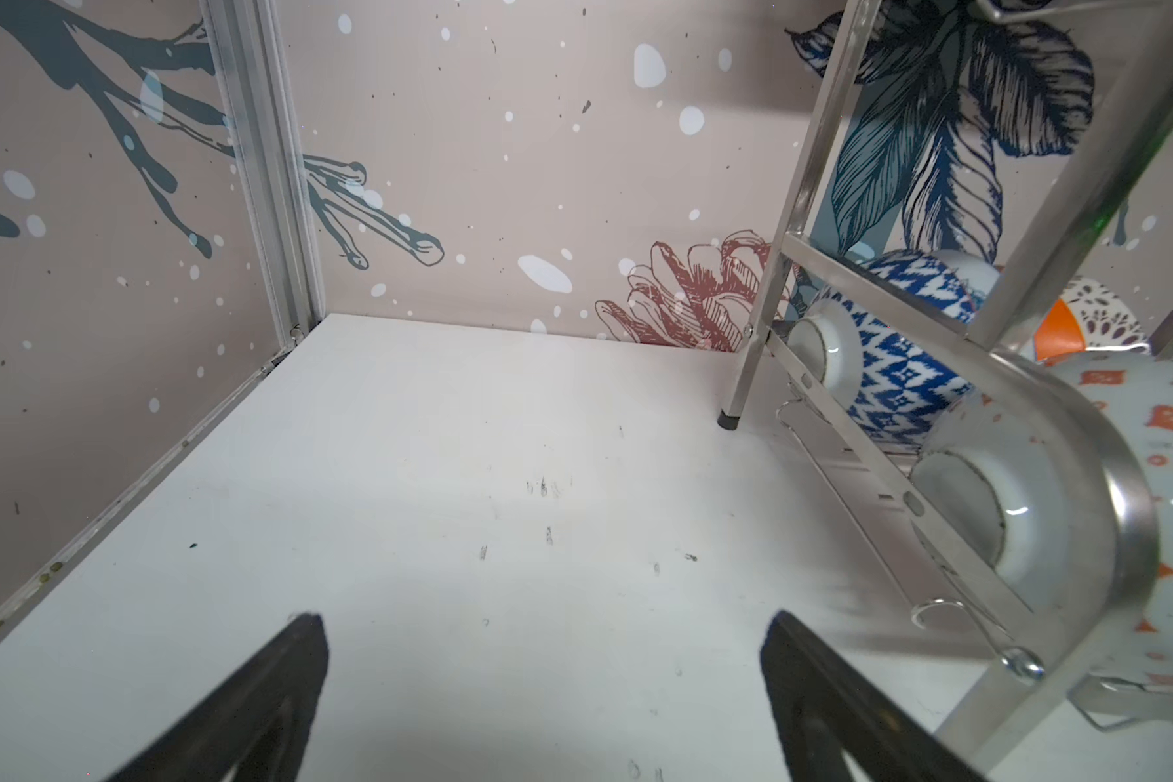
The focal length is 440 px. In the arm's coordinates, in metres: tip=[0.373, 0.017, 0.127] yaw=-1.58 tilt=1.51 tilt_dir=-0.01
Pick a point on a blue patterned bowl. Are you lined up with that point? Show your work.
Blue patterned bowl: at (886, 381)
Going straight down, the gripper lands: below the picture
Offset right in the picture ≈ 0.191 m
Offset up in the picture ≈ 0.148 m
Picture right, in the arm's axes = (cos(yaw), sin(yaw)) = (cos(-1.58), sin(-1.58)) = (-0.009, -1.000)
Picture up, in the arm's axes = (-sin(yaw), cos(yaw)) = (1.000, -0.009)
Move = offset right * picture right + offset up * picture up = 0.191 * (-0.009, -1.000) + 0.148 * (1.000, -0.009) = (0.146, -0.192) m
Target = tip + move = (0.373, 0.017) + (0.146, -0.192) = (0.519, -0.175) m
Length of the move = sqrt(0.146^2 + (-0.192)^2) = 0.241 m
Lined up (within 0.02 m)? 0.241 >= 0.02, so no
